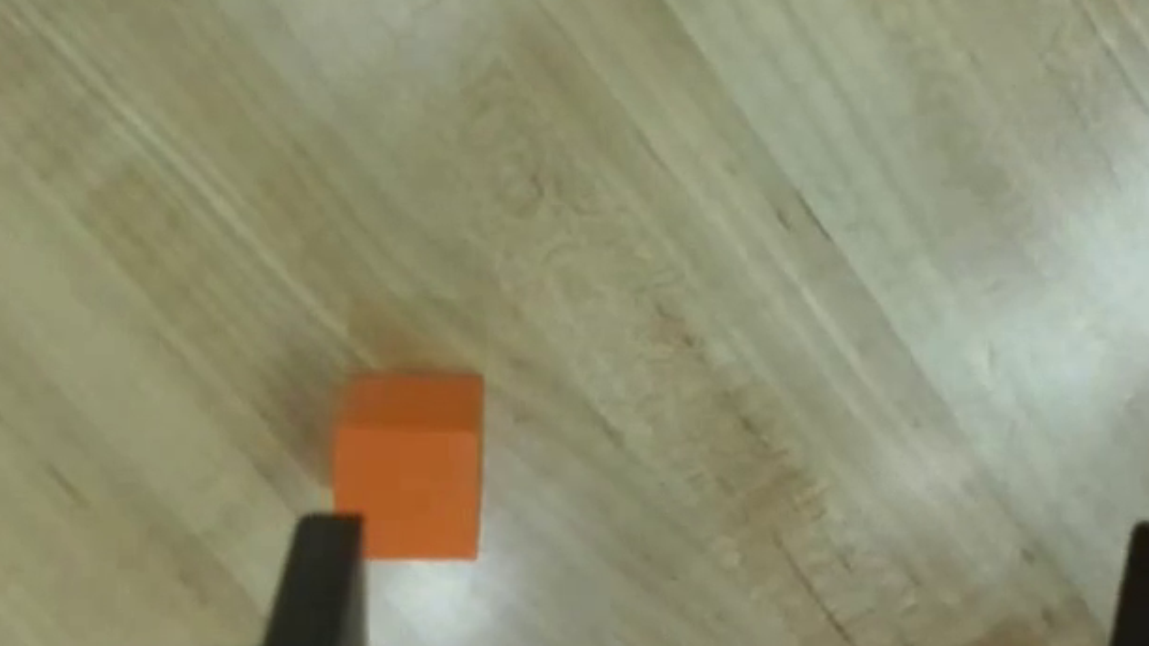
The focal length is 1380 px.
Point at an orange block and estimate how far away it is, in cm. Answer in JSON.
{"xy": [415, 474], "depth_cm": 23.7}
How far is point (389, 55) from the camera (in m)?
0.24
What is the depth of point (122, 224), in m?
0.25
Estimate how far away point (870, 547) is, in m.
0.27
